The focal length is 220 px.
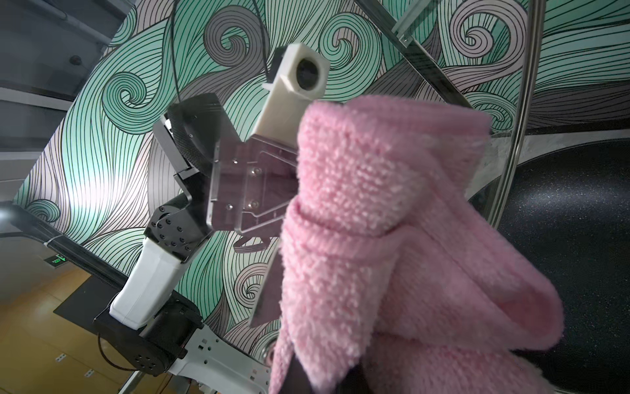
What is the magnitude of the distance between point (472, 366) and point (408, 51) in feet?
2.42

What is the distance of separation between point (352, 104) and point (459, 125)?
0.03m

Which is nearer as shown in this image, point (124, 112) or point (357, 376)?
point (357, 376)

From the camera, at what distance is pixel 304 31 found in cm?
62.7

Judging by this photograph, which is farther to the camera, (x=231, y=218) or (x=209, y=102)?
(x=209, y=102)

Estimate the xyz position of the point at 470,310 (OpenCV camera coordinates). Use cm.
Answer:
(5.0, 3.5, 7.3)

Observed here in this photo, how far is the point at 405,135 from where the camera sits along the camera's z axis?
5.8 cm

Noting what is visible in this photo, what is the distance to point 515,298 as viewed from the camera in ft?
0.25

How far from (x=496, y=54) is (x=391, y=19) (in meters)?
0.28

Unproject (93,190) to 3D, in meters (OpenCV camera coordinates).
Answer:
(-0.671, -0.011, 0.652)

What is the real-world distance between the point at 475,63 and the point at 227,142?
2.066 ft

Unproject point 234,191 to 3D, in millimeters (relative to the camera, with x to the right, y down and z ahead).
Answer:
(-60, -2, 155)

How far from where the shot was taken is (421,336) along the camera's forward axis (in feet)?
0.25

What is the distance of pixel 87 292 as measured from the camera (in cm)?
70.5

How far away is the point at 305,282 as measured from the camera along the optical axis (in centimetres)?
6.3

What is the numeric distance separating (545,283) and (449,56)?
0.66 meters

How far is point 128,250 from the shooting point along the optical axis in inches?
27.02

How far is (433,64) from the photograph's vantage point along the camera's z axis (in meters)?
0.62

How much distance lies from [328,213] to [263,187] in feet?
0.32

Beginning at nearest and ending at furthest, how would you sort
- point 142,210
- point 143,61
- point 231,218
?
point 231,218 < point 143,61 < point 142,210

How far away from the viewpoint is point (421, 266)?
0.07 metres

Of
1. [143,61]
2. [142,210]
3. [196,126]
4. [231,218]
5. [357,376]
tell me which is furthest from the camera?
[142,210]

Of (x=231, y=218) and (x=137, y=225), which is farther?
(x=137, y=225)
